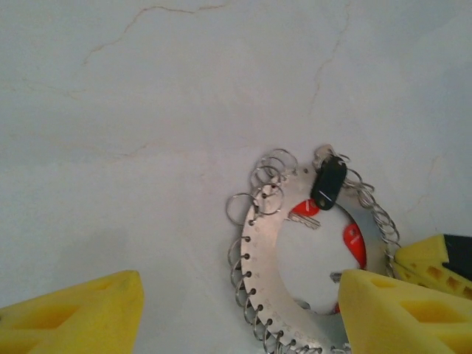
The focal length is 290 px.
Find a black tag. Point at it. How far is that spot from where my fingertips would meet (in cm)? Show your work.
Where the fingertips would meet: at (241, 284), depth ≈ 9.4 cm
Black tag: at (332, 175), depth ≈ 23.4 cm
Ahead = object depth - fingertip depth = 23.4 - 9.4 = 14.0 cm
Right of the fingertips ≈ 7.6 cm
Down from the fingertips ≈ -3.6 cm
Total distance = sqrt(ahead^2 + right^2 + down^2) = sqrt(14.0^2 + 7.6^2 + (-3.6)^2) = 16.3 cm
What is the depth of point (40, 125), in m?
0.165
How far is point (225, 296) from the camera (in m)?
0.188
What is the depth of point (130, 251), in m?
0.171
